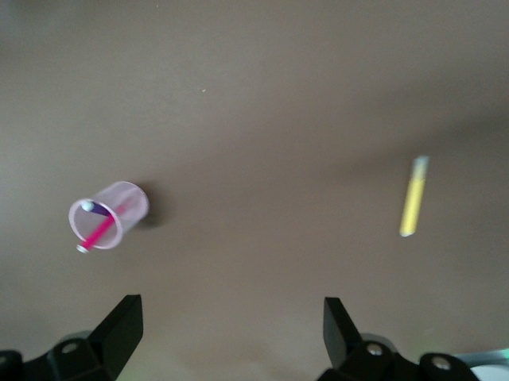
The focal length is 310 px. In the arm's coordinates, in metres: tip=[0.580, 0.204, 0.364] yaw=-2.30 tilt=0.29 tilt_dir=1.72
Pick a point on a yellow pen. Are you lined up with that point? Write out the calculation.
Yellow pen: at (416, 184)
Going straight down, the gripper lands at: (288, 155)
Offset right in the image: about 0.200 m
Offset up in the image: about -0.041 m
Image right, in the arm's axes = (cos(yaw), sin(yaw)) = (cos(-2.30), sin(-2.30)) = (-0.666, -0.746)
Image up, in the arm's axes = (-sin(yaw), cos(yaw)) = (0.746, -0.666)
Move = offset right * image right + offset up * image up = 0.200 * (-0.666, -0.746) + (-0.041) * (0.746, -0.666) = (-0.164, -0.122) m
Target = tip + move = (0.580, 0.204) + (-0.164, -0.122) = (0.416, 0.082) m
Length of the move = sqrt((-0.164)^2 + (-0.122)^2) = 0.204 m
Lined up (within 0.02 m)? 0.204 >= 0.02, so no
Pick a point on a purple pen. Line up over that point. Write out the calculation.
Purple pen: at (92, 206)
Going straight down, the gripper lands at: (288, 155)
Offset right in the image: about -0.306 m
Offset up in the image: about -0.072 m
Image right, in the arm's axes = (cos(yaw), sin(yaw)) = (cos(-2.30), sin(-2.30)) = (-0.666, -0.746)
Image up, in the arm's axes = (-sin(yaw), cos(yaw)) = (0.746, -0.666)
Move = offset right * image right + offset up * image up = -0.306 * (-0.666, -0.746) + (-0.072) * (0.746, -0.666) = (0.150, 0.276) m
Target = tip + move = (0.580, 0.204) + (0.150, 0.276) = (0.730, 0.480) m
Length of the move = sqrt(0.150^2 + 0.276^2) = 0.314 m
Lined up before moving (within 0.02 m)? 0.314 >= 0.02, so no
